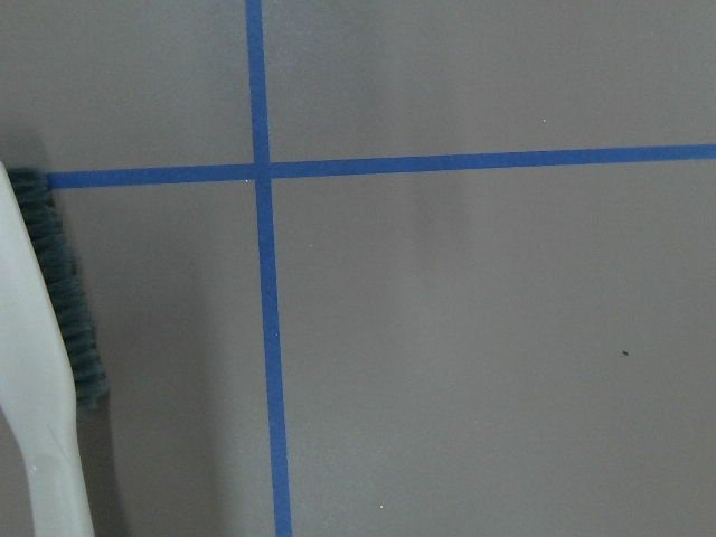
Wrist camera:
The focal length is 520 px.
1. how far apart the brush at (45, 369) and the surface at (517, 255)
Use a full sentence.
Taking depth into account, the brush at (45, 369) and the surface at (517, 255) are 0.282 meters apart.
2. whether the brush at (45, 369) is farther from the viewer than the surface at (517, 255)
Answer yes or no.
No.
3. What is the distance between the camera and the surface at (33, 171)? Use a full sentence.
The z-distance from the camera to the surface at (33, 171) is 0.299 meters.
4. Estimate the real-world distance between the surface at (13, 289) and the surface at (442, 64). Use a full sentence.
The surface at (13, 289) and the surface at (442, 64) sit about 0.281 meters from each other.
